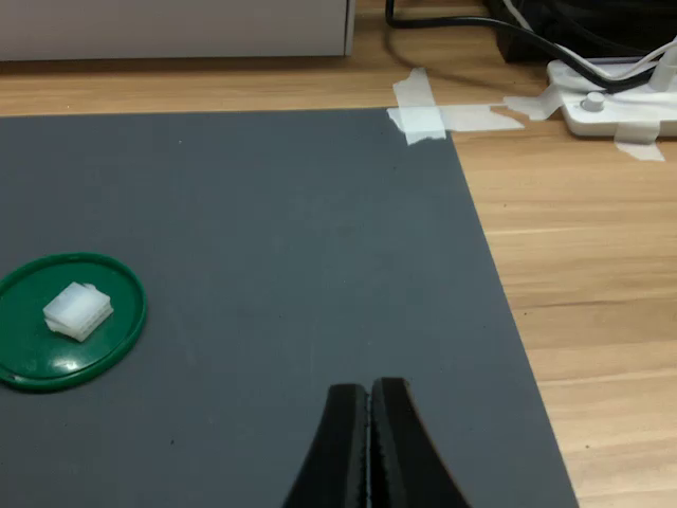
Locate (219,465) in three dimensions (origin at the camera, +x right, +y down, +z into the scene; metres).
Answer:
(-0.057, 0.099, 0.306)

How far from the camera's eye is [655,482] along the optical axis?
1.013 feet

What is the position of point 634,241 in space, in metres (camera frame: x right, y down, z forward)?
(0.189, -0.009, 0.416)

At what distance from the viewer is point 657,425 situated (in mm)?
329

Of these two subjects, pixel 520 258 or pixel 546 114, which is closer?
pixel 520 258

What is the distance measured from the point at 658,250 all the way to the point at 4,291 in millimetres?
393

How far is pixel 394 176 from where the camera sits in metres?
0.448

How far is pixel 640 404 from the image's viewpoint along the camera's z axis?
0.337 metres

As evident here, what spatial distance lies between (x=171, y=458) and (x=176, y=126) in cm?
25.6

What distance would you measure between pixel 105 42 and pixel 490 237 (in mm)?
340

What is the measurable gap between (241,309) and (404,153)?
0.176m

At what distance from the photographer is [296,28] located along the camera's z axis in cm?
52.0

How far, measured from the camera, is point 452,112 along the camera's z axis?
500mm

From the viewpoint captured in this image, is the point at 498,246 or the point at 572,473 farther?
the point at 498,246

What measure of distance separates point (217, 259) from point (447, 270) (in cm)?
14.1

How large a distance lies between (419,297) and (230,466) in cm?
14.3

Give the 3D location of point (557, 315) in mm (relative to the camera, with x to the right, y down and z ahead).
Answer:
(126, 35, 373)

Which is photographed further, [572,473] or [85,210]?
[85,210]

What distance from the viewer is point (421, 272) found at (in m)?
0.390

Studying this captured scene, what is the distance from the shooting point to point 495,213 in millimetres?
428

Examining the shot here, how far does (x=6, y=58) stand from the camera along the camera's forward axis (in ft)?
1.700

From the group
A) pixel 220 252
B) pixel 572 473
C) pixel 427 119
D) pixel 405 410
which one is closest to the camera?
pixel 405 410

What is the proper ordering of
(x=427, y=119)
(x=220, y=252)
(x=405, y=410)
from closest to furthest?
(x=405, y=410) < (x=220, y=252) < (x=427, y=119)
